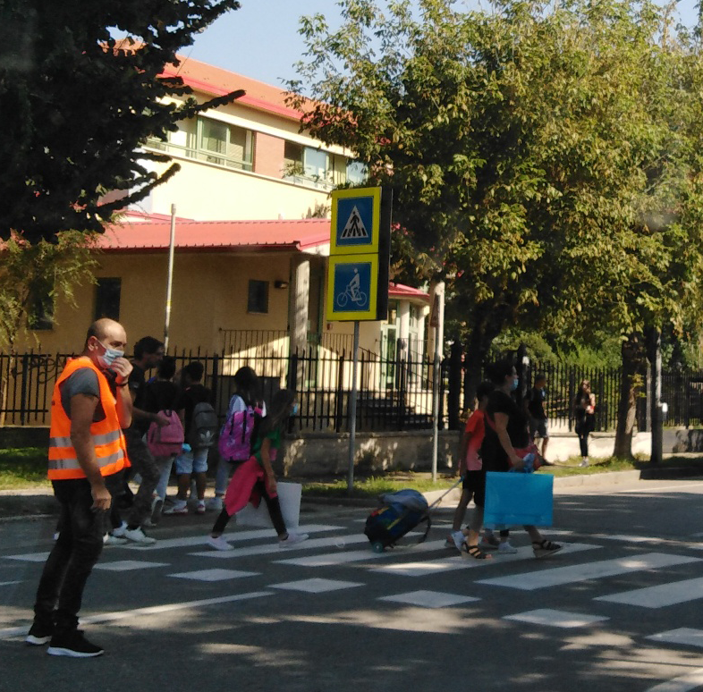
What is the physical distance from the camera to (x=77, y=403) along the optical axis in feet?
20.8

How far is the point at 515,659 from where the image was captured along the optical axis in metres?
6.57

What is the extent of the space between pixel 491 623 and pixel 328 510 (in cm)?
756

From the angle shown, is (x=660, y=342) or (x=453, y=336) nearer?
(x=660, y=342)

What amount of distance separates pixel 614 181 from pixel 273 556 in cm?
1051

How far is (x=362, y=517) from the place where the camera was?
1422cm

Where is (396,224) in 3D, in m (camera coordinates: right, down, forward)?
(0.72, -1.94, 19.06)

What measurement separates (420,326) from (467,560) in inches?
967

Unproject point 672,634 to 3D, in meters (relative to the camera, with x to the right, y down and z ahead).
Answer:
(1.97, 1.77, 7.32)

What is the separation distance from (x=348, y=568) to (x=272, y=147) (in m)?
30.0

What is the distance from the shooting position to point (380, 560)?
10305 mm

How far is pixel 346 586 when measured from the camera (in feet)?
29.1

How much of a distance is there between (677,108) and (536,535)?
13785 millimetres

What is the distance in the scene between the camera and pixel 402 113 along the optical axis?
1883 cm

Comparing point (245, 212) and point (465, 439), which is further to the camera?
point (245, 212)

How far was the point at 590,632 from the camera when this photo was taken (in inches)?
288

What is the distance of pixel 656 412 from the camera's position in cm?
2489

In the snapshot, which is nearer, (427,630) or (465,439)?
(427,630)

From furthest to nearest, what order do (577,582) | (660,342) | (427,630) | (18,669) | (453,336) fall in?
(453,336) > (660,342) > (577,582) > (427,630) > (18,669)

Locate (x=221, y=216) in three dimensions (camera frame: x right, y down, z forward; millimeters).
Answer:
(-3980, -3952, 36438)

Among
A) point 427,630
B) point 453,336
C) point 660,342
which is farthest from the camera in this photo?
point 453,336

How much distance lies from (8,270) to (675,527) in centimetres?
1670

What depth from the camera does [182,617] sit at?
7.54 metres
